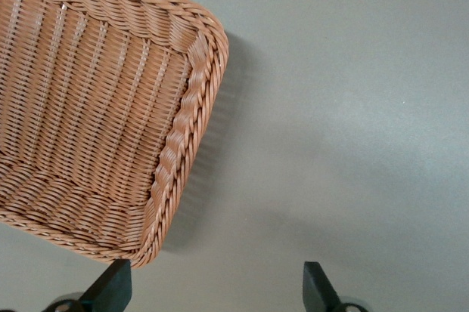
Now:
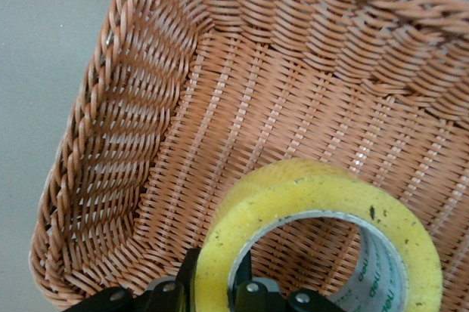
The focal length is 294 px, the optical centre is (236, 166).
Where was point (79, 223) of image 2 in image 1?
out of view
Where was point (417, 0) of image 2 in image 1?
out of view
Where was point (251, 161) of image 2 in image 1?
out of view
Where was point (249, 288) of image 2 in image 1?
on the gripper
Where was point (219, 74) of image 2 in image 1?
out of view
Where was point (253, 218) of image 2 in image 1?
out of view
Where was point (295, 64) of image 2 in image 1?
out of view
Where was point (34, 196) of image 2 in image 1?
out of view
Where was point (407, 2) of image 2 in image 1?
out of view
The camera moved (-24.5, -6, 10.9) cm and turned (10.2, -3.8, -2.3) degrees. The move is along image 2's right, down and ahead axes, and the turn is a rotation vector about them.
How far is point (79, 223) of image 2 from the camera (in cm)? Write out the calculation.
Same point in image 1: out of view, so can't triangulate
Depth by eye ≈ 18.9 cm
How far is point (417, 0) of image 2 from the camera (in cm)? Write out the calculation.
Same point in image 1: out of view, so can't triangulate
Depth by eye ≈ 14.4 cm
